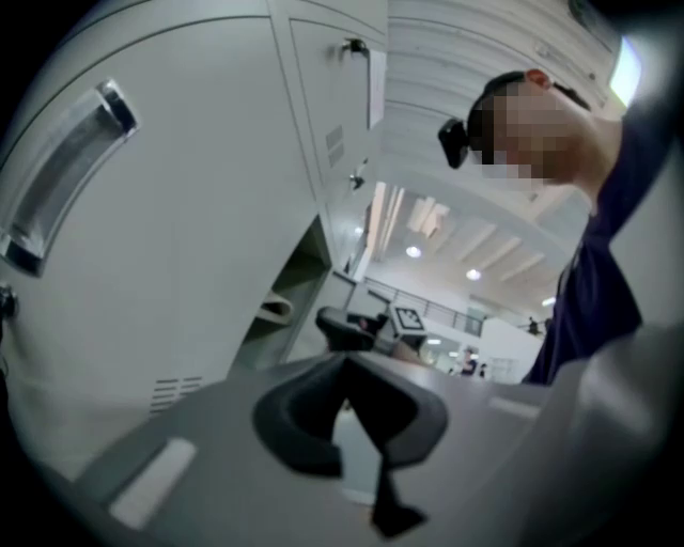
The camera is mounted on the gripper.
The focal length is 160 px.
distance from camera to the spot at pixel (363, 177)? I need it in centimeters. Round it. 48
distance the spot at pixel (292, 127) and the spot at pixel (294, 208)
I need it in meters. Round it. 0.11
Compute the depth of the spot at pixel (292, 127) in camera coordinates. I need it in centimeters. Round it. 15
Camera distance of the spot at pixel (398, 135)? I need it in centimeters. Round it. 116
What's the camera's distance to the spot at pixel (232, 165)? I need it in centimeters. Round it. 11
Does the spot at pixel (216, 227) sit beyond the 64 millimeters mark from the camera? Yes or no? yes
